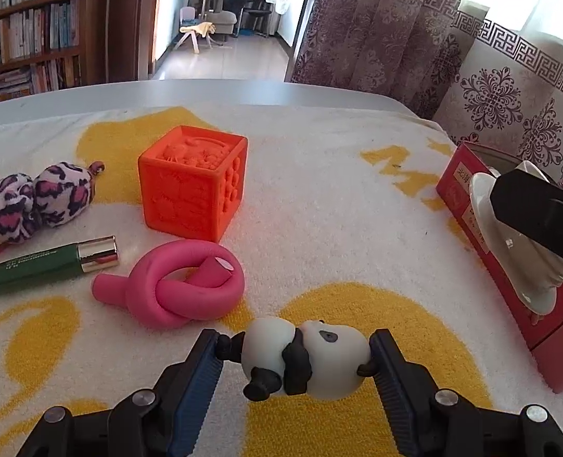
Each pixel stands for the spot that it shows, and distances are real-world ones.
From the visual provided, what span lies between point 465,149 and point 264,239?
20.9 centimetres

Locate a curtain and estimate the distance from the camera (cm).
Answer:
(525, 115), 43.5 cm

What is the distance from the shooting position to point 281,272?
191 millimetres

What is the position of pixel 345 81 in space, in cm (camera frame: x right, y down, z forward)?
(11.9, -28.4, 55.9)

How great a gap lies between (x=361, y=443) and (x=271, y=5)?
444.2cm

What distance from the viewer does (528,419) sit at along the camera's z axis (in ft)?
0.17

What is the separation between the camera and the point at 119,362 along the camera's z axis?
0.13 m

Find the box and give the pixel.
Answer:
(546, 318)

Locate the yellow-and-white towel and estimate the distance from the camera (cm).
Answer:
(343, 178), 28.3 cm

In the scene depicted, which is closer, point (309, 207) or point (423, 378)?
point (423, 378)

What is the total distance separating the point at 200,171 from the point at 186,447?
133 millimetres

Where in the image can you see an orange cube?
[192,183]

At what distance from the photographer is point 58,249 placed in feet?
0.50

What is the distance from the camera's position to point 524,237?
8.4 centimetres

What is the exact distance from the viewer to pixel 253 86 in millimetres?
457

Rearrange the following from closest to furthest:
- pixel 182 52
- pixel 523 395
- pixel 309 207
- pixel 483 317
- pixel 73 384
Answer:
pixel 73 384
pixel 523 395
pixel 483 317
pixel 309 207
pixel 182 52

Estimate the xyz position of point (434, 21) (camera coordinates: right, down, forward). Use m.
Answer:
(0.276, -0.394, 0.453)

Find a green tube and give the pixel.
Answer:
(36,269)

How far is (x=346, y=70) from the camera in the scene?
54.9 centimetres

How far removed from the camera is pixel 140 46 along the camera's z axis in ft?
3.97

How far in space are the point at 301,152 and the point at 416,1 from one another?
0.40 meters

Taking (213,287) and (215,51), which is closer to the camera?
(213,287)

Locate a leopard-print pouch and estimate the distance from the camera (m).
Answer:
(36, 201), 0.159 m
